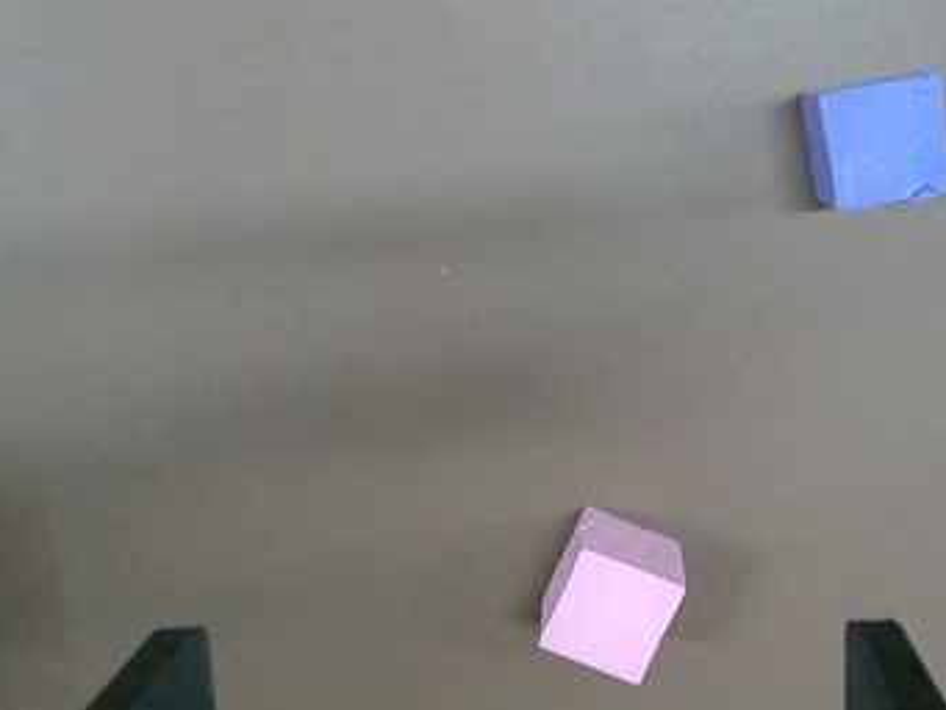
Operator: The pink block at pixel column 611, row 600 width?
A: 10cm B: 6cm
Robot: B
